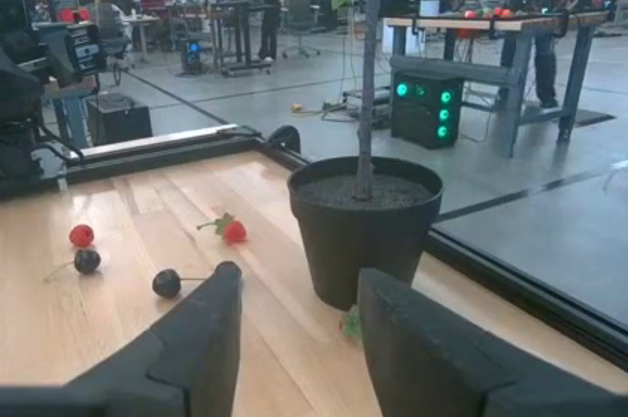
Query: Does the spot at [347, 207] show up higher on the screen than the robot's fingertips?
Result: yes
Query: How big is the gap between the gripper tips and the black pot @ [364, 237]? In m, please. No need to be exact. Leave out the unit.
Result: 0.25
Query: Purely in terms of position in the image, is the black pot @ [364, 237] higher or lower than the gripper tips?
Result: higher
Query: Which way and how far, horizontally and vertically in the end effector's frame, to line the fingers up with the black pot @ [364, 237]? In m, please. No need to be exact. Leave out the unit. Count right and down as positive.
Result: [0.07, 0.07]
